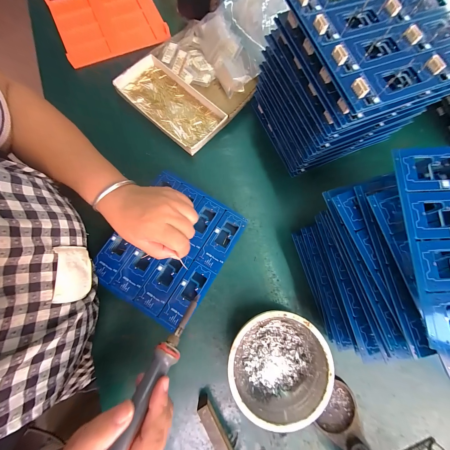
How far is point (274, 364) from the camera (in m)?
0.236
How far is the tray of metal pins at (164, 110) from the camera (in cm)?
34.8
